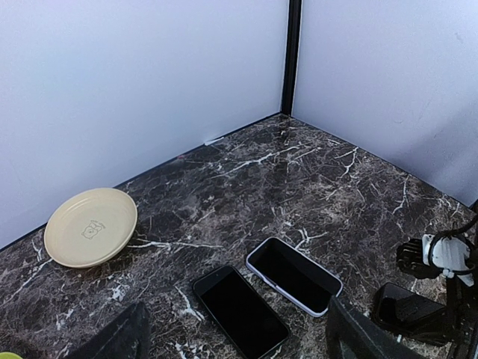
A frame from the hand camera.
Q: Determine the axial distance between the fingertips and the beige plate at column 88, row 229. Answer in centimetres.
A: 29.8
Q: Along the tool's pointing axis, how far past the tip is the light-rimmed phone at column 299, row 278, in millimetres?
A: 210
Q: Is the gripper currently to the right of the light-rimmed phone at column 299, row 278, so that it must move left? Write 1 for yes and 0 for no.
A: 0
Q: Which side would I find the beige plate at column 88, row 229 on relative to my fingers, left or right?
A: left
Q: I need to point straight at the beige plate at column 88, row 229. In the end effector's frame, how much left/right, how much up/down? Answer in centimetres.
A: left by 28.5, down by 17.9
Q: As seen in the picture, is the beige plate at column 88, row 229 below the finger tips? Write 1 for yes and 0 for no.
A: 0
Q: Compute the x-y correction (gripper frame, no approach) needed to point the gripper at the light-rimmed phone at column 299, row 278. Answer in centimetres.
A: right by 9.8, down by 19.7
